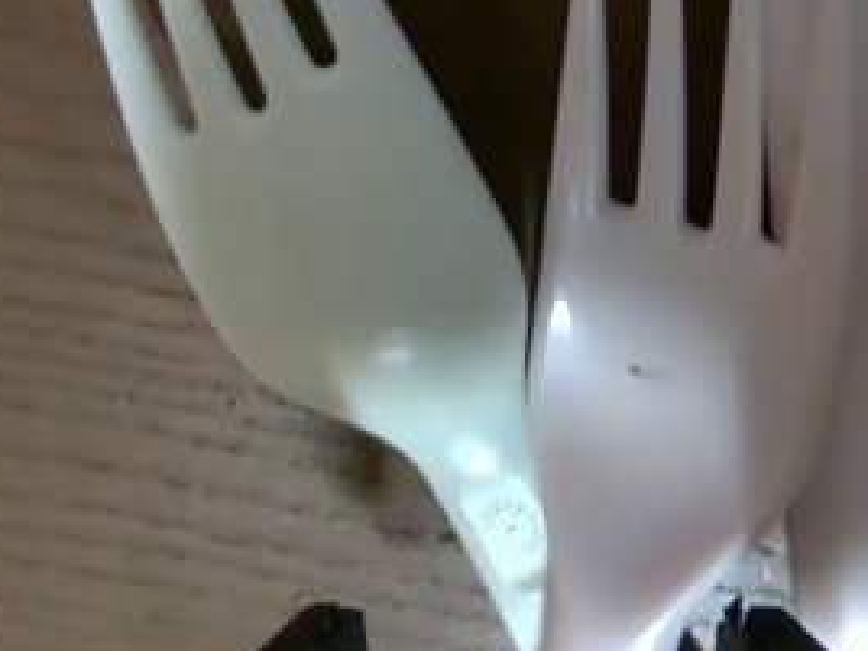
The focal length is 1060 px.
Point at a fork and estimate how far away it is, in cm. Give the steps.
Location: (322, 202)
Edge pixels: (204, 306), (471, 165)
Span in the image = √((471 − 204)² + (306 − 165)²) = 302 px
Physical span ≈ 2.8 cm
Distance = focal length × physical span / span in the image = 1060 × 2.8 / 302 = 9.8 cm
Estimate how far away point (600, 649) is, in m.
0.094
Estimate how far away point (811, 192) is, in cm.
8.5
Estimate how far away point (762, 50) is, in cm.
8.2
